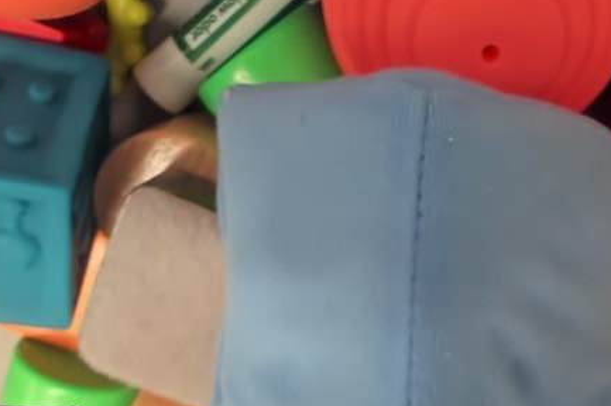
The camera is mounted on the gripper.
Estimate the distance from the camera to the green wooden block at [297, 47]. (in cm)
19.6

